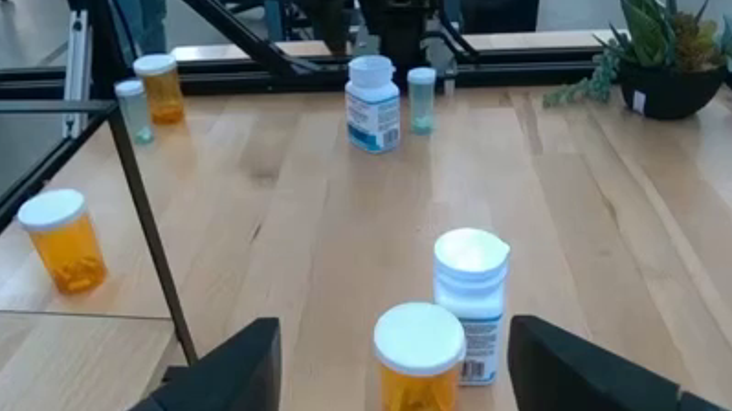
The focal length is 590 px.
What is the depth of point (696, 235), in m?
0.449
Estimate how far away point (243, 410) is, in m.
0.076
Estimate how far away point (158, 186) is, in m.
0.563
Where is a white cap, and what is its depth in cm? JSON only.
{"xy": [419, 338], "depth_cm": 29.2}
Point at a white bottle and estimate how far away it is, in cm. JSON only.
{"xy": [472, 252], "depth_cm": 31.8}
